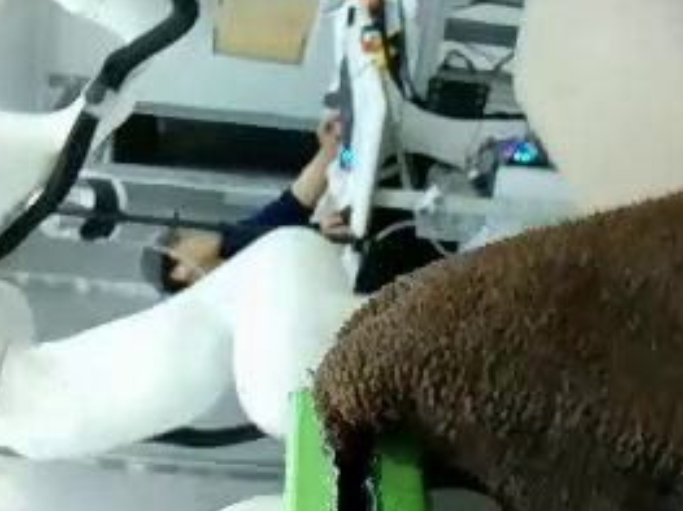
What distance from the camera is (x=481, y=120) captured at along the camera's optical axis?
2.358m

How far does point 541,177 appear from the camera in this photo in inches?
89.90

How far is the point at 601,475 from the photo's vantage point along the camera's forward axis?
123mm

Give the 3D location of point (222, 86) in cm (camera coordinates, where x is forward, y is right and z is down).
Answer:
(527.3, -67.5, -94.8)

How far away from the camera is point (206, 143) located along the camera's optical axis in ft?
17.870

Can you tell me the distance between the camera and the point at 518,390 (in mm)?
122

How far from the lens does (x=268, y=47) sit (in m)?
3.175

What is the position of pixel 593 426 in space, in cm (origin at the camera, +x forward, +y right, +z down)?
(12.2, 3.3, 2.3)

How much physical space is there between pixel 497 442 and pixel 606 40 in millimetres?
623

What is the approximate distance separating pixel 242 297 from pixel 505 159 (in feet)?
5.535

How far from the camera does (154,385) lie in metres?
0.746

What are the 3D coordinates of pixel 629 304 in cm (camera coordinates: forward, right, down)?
(12.4, 3.9, 0.7)

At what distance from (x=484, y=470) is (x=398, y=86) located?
7.440 feet

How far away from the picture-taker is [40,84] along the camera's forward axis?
5.270m

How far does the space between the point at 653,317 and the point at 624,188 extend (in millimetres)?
543

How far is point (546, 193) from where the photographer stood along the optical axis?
2276 millimetres
